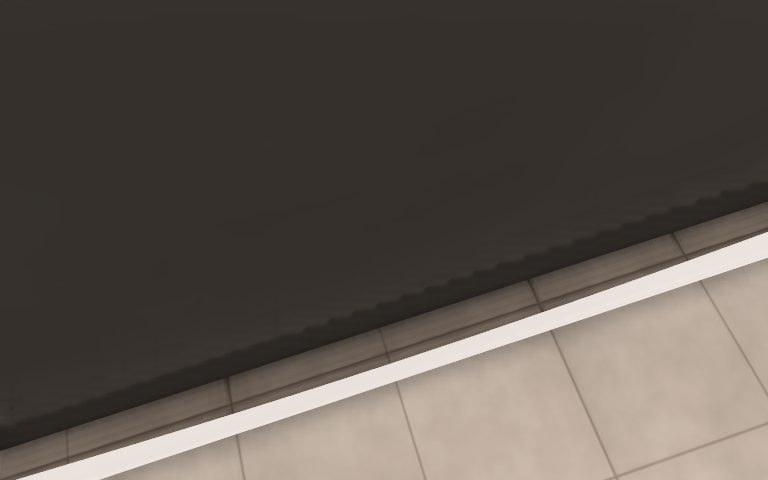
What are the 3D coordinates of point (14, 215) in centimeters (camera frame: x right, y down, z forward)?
(-14.2, -0.9, 15.5)

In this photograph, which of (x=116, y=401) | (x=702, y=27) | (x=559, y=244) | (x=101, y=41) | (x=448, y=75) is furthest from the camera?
(x=116, y=401)

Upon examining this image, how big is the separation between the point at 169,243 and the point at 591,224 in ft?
1.510

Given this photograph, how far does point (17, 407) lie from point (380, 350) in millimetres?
503

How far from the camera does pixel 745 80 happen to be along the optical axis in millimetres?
245

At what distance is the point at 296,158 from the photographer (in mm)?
177

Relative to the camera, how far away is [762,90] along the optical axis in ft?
0.878

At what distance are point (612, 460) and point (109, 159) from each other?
2.679ft

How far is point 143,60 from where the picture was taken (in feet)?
0.367

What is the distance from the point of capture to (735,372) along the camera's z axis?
2.316 feet

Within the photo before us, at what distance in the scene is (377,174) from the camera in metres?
0.213

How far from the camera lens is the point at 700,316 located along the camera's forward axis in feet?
2.426

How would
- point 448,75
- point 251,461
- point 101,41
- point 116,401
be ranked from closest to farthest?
point 101,41 → point 448,75 → point 116,401 → point 251,461

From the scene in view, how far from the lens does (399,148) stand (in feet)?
0.641

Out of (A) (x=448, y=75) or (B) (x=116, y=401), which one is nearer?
(A) (x=448, y=75)

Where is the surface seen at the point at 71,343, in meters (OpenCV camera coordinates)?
(-0.240, 0.080, 0.311)

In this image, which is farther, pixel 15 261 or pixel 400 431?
pixel 400 431

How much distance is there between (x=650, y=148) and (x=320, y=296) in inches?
12.33

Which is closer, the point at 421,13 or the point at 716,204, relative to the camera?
the point at 421,13

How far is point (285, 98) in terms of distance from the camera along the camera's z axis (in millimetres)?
142

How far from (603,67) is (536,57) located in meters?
0.045

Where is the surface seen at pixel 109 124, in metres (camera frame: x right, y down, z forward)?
(-0.088, -0.037, 0.129)

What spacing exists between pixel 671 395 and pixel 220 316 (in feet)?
2.475
